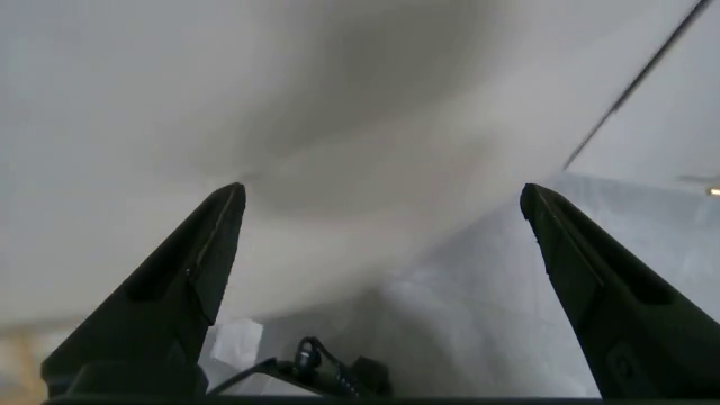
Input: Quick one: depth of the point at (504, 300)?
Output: about 631 mm
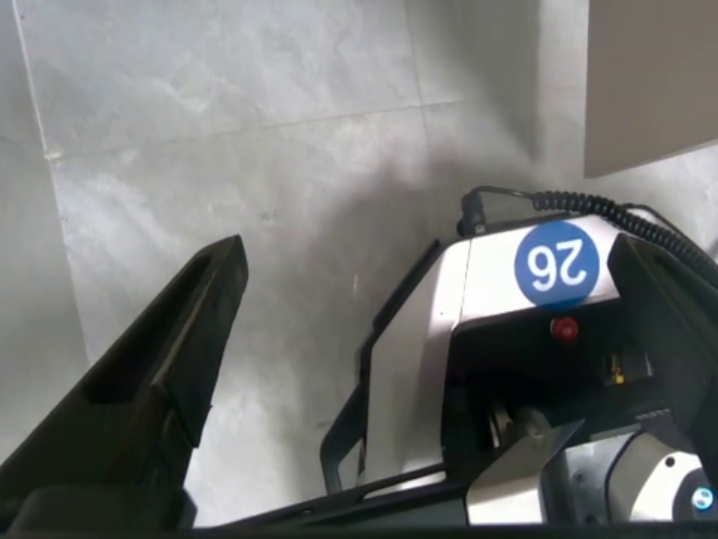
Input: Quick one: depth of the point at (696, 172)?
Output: about 786 mm
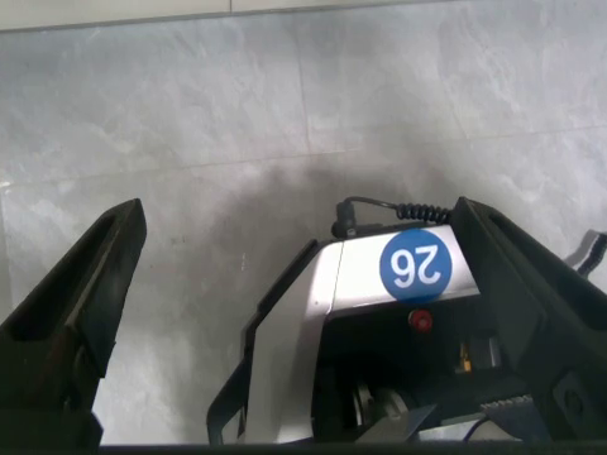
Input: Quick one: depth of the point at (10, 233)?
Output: about 669 mm
